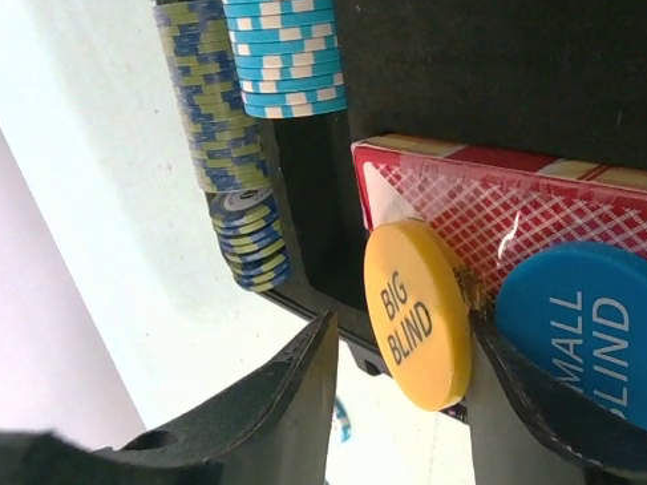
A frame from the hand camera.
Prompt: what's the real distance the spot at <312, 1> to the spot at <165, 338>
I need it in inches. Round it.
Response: 20 in

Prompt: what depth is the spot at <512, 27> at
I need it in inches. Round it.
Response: 4 in

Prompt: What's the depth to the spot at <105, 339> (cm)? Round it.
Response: 87 cm

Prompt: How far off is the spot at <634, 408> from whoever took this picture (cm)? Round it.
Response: 11 cm

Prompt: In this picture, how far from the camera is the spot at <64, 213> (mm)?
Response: 760 mm

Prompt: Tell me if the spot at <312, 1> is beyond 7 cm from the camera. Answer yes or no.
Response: Yes

